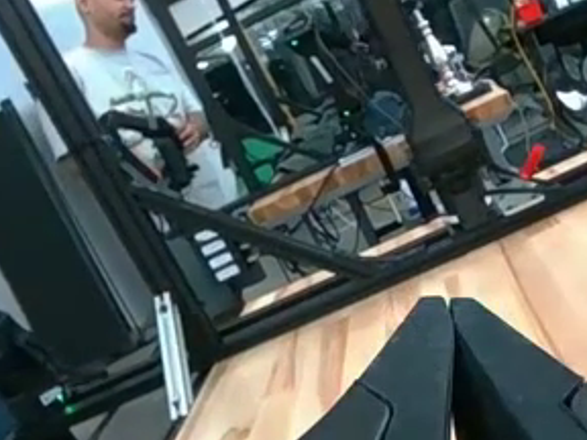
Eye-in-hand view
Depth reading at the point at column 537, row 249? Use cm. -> 68.8 centimetres
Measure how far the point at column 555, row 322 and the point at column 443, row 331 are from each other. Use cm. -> 48.9 centimetres
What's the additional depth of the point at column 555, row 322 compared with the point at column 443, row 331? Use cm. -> 44.2 centimetres
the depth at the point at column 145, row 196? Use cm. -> 81.8 centimetres
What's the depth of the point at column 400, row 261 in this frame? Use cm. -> 81.7 centimetres
